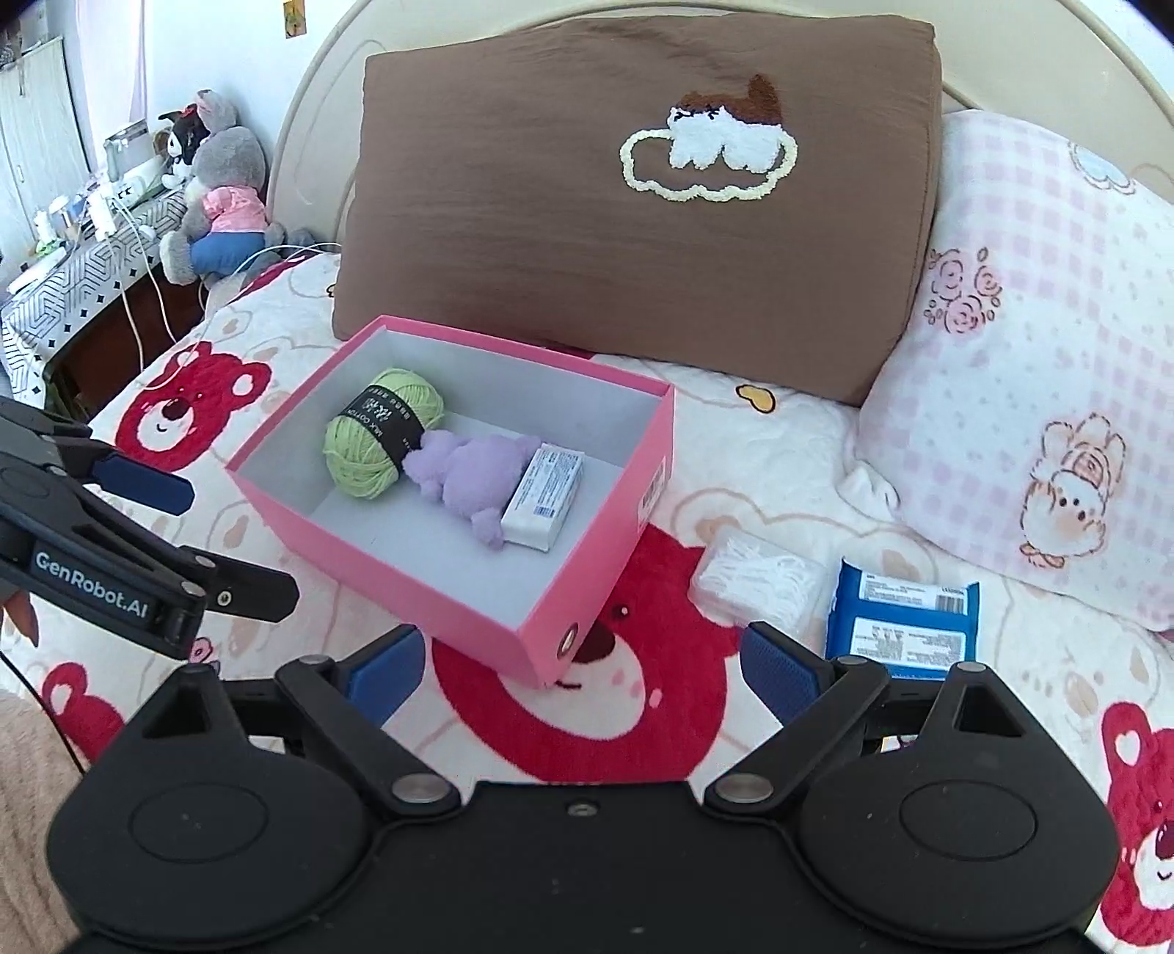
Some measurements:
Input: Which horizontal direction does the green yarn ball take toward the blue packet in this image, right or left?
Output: right
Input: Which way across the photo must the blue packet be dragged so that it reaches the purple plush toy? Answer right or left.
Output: left
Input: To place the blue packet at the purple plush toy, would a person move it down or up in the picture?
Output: up
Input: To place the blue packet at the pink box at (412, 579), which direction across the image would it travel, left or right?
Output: left
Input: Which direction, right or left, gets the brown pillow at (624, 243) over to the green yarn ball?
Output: left
